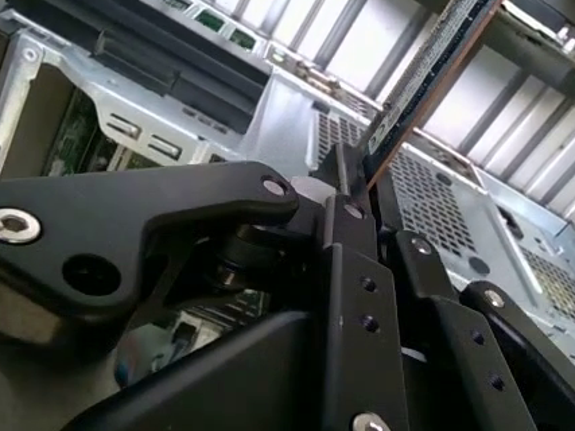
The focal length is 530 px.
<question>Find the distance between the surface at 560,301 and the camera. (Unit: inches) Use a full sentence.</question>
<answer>Seen from the camera, the surface at 560,301 lies at a depth of 11.0 in.</answer>
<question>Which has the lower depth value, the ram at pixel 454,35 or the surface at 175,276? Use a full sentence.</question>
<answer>In the depth comparison of the ram at pixel 454,35 and the surface at 175,276, the closer one is the surface at 175,276.</answer>
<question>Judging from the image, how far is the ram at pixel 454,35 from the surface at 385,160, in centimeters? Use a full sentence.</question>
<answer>The surface at 385,160 lies at a distance from the ram at pixel 454,35 of about 3.5 cm.</answer>
